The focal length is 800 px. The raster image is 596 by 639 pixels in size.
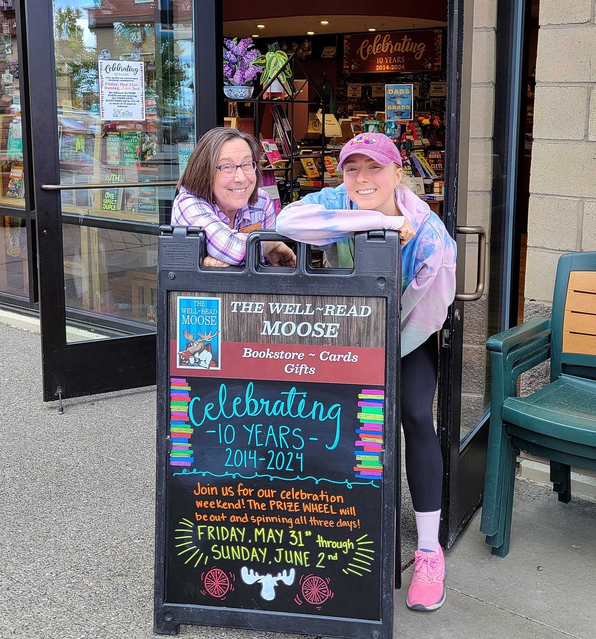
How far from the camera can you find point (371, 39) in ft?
39.1

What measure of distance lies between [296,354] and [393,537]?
1.93 feet

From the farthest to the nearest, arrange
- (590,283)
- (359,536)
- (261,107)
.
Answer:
(261,107), (590,283), (359,536)

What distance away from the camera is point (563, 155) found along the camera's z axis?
3358 mm

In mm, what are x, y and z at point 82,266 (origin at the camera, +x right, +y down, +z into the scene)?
(-1290, -319, 4766)

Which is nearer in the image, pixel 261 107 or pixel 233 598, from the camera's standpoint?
pixel 233 598

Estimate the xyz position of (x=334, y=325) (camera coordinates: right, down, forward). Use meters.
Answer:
(0.10, 0.02, 2.25)

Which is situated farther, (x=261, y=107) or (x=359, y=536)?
(x=261, y=107)

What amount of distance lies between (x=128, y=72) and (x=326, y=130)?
3.47 metres

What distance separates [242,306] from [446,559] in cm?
133

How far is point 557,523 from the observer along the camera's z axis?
319 centimetres

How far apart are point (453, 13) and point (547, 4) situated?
39.8 inches

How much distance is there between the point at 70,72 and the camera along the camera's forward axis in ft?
14.7

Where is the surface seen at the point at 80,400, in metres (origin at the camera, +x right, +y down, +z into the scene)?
(-1.27, 0.47, 4.64)

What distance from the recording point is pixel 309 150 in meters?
7.93

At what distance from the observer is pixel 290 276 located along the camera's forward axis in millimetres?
2253

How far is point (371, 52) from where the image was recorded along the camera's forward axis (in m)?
11.9

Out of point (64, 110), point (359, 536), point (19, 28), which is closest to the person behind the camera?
point (359, 536)

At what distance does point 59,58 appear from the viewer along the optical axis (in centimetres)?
438

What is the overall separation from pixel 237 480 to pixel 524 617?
105 centimetres

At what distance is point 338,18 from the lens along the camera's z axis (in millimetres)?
10663

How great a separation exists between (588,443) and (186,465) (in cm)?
132

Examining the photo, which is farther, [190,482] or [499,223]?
[499,223]
